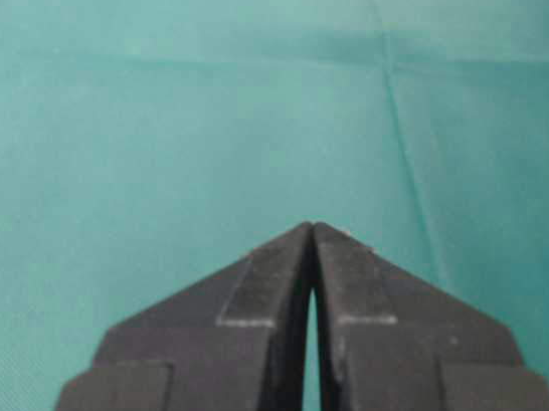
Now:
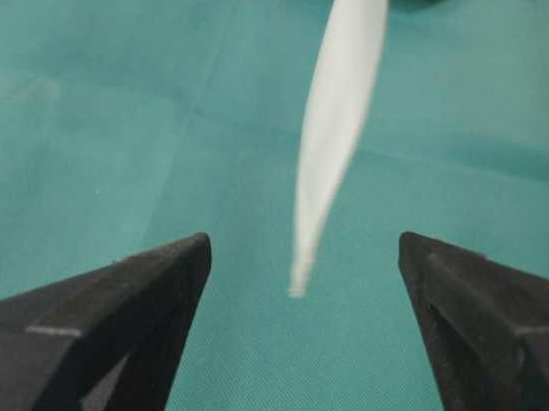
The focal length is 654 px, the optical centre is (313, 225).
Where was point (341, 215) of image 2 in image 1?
[137, 130]
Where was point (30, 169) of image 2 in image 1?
out of view
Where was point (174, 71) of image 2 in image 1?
out of view
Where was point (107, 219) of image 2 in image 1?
out of view
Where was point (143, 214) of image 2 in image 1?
out of view
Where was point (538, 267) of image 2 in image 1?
[350, 148]
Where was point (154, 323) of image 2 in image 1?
on the gripper
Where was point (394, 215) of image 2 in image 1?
[196, 121]
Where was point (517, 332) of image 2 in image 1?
on the gripper
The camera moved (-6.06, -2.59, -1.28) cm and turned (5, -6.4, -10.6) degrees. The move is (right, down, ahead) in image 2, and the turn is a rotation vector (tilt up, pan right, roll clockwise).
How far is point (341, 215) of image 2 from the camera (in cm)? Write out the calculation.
Match in image 1: (137, 130)
Lens distortion: small
Corrected for the turn = (137, 130) rotated by (-5, 6.4, 10.6) degrees = (229, 166)
Parallax in x = 229 − 341 = -112 px
Pixels from centre = 229 − 313 = -84 px
Depth = (focal length × move right − pixels from centre × move ahead) / parallax = (654 × (-6.06) − (-84) × (-1.28)) / (-112) = (-3963.24 − 107.52) / (-112) = -4070.76 / (-112) = 36.3 cm
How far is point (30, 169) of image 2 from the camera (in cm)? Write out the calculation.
Match in image 1: out of view, so can't triangulate
Depth by eye ≈ 35.1 cm
